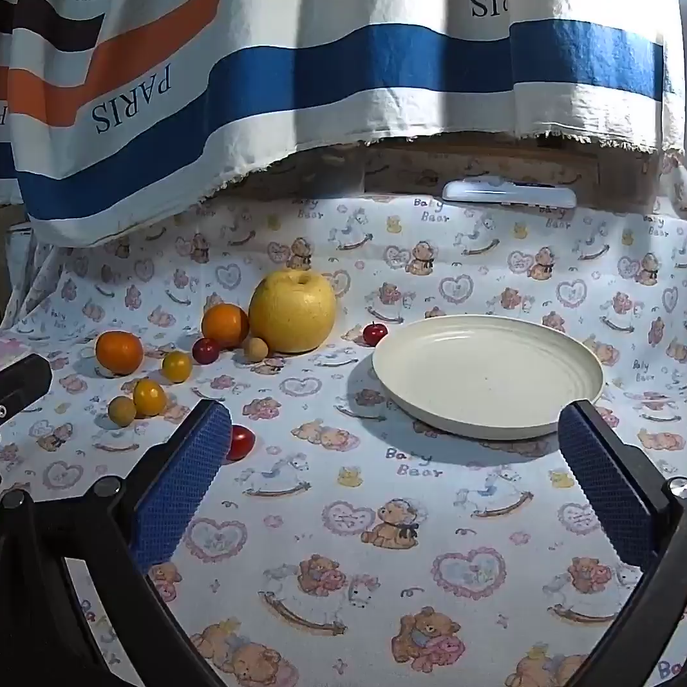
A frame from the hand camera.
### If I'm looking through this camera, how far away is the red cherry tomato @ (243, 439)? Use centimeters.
Approximately 22.9cm

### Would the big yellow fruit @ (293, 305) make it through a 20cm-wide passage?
Yep

